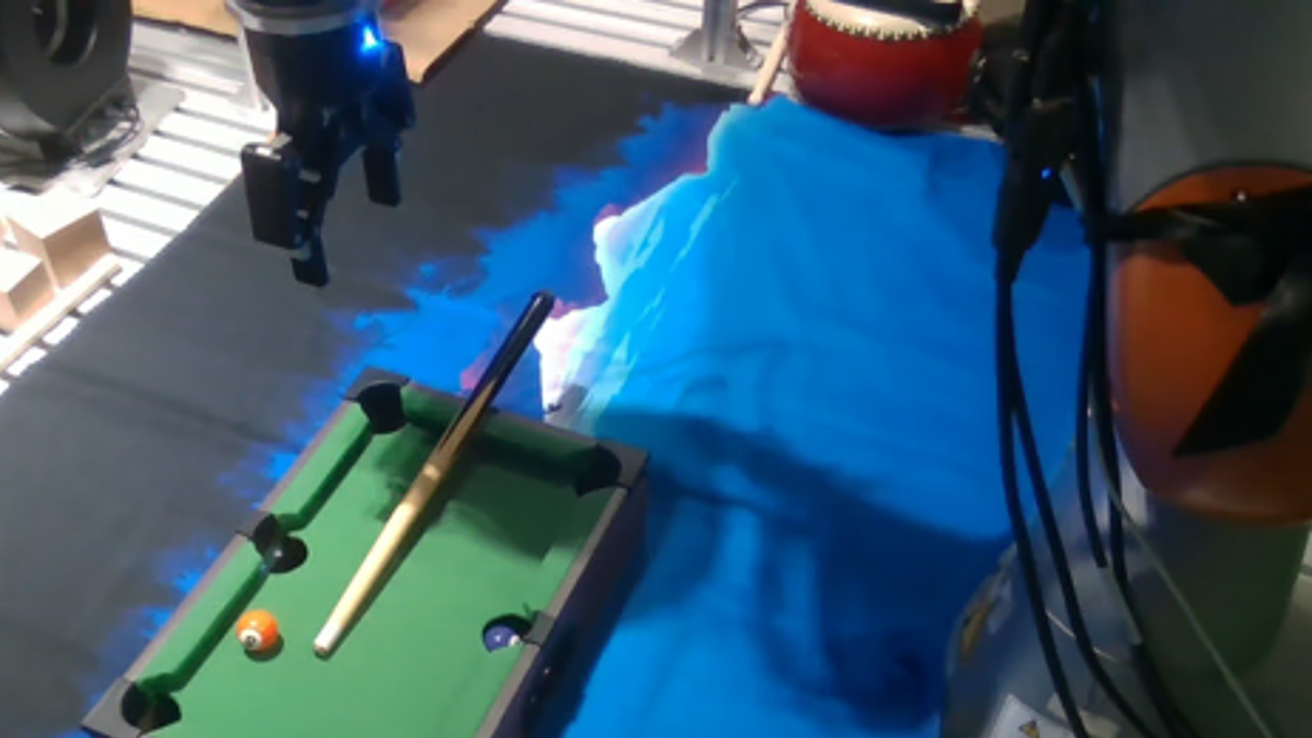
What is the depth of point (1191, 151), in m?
0.47
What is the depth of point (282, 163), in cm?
71.4
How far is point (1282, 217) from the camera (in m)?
0.45
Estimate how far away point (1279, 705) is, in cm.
66.0
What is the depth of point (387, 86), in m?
0.81
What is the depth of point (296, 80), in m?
0.71
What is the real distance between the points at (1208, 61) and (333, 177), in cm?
46.3
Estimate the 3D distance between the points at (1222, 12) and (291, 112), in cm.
46.3
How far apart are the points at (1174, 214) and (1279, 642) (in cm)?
27.3
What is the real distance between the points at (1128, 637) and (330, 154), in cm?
50.1
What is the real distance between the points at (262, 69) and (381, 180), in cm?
14.2
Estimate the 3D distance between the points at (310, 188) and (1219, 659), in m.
0.54
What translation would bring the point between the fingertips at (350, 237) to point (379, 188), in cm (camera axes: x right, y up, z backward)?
1.6, 3.5, -2.0
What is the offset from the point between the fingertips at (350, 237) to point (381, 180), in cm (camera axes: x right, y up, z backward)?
1.8, 3.9, -1.3
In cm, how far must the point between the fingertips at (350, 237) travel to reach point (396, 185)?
4.6
